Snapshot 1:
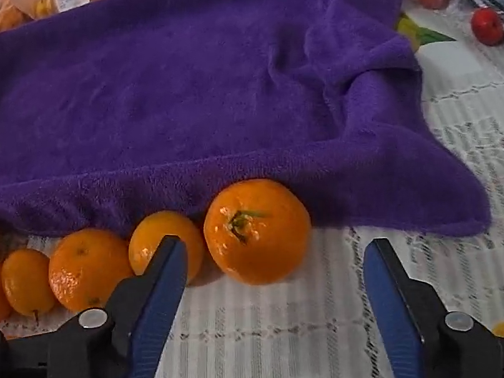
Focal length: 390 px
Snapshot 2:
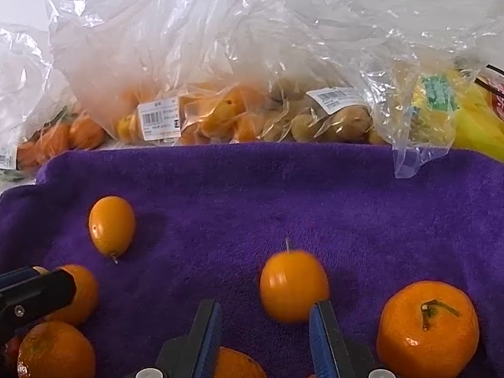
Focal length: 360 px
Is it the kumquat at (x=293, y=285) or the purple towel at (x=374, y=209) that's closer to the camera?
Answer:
The kumquat, it seems.
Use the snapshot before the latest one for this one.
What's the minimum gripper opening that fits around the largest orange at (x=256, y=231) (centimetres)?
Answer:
roughly 4.3 centimeters
